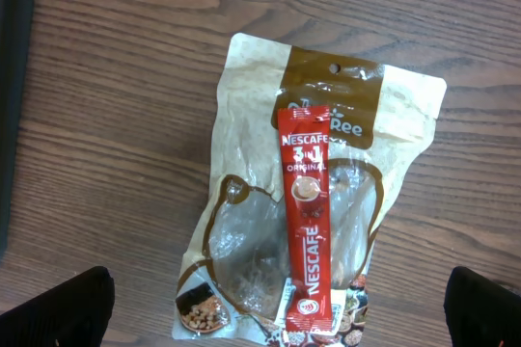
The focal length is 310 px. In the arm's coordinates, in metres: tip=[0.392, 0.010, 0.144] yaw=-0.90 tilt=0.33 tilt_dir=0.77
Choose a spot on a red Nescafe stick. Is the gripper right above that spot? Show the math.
Red Nescafe stick: at (308, 231)
Where the gripper would land: (279, 200)
Error right in the picture ~ 0.020 m
Error up in the picture ~ -0.018 m
Picture right, in the arm's axes = (cos(yaw), sin(yaw)) = (cos(-0.90), sin(-0.90)) = (0.622, -0.783)
Picture up, in the arm's axes = (-sin(yaw), cos(yaw)) = (0.783, 0.622)
Move = error right * picture right + error up * picture up = 0.020 * (0.622, -0.783) + (-0.018) * (0.783, 0.622) = (-0.002, -0.027) m
New position = tip + move = (0.392, 0.010) + (-0.002, -0.027) = (0.390, -0.017) m
Length of the move = sqrt((-0.002)**2 + (-0.027)**2) = 0.027 m
Lined up (within 0.02 m)? 0.027 >= 0.02, so no
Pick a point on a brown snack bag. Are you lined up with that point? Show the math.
Brown snack bag: at (244, 193)
Where the gripper would land: (279, 200)
Error right in the picture ~ -0.025 m
Error up in the picture ~ 0.003 m
Picture right, in the arm's axes = (cos(yaw), sin(yaw)) = (cos(-0.90), sin(-0.90)) = (0.622, -0.783)
Picture up, in the arm's axes = (-sin(yaw), cos(yaw)) = (0.783, 0.622)
Move = error right * picture right + error up * picture up = -0.025 * (0.622, -0.783) + 0.003 * (0.783, 0.622) = (-0.013, 0.021) m
New position = tip + move = (0.392, 0.010) + (-0.013, 0.021) = (0.379, 0.031) m
Length of the move = sqrt((-0.013)**2 + 0.021**2) = 0.025 m
Lined up (within 0.02 m)? 0.025 >= 0.02, so no
